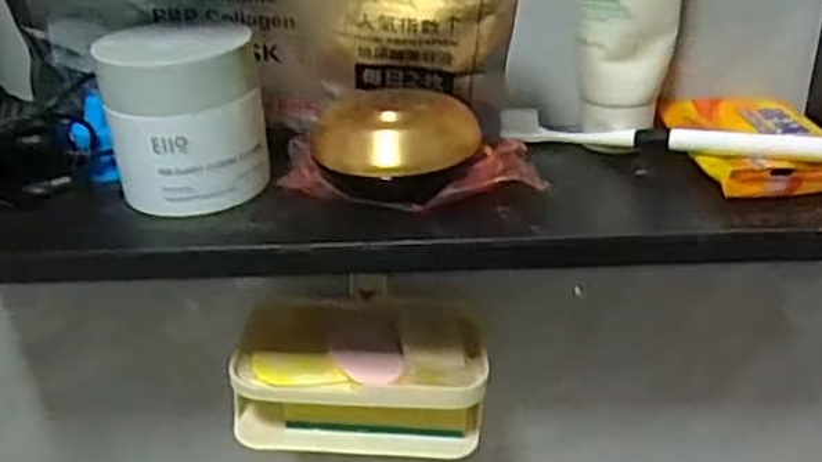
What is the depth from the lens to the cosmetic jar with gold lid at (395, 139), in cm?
38.6
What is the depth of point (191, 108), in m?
0.36
